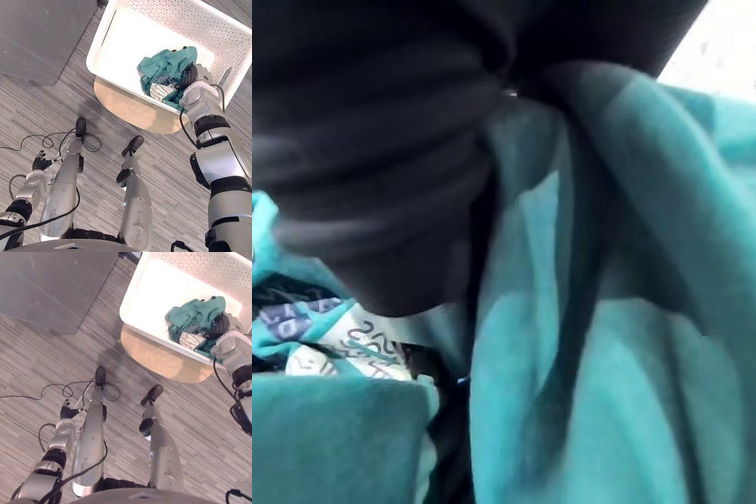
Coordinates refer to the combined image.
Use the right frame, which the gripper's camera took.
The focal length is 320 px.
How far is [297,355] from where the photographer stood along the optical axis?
94 millimetres

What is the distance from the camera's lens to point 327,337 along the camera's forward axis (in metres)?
0.096

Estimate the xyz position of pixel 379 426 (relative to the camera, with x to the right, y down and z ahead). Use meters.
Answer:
(-0.021, 0.030, 0.053)

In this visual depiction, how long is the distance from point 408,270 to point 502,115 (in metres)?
0.034

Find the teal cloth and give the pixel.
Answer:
(636,316)

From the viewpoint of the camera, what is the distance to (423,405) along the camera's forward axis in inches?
2.32

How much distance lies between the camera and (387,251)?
56mm

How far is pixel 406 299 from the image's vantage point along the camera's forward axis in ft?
0.211

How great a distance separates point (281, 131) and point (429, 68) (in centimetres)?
2.2

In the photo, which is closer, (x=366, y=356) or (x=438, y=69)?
(x=438, y=69)

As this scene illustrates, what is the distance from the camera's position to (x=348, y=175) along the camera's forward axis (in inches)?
1.89

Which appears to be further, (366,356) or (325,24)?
(366,356)

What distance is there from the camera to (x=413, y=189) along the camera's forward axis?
0.051 meters

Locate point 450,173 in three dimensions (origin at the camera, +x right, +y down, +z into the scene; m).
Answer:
(-0.009, -0.013, 0.053)

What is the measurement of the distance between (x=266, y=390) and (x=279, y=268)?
0.063 meters

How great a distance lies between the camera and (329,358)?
9.4 centimetres
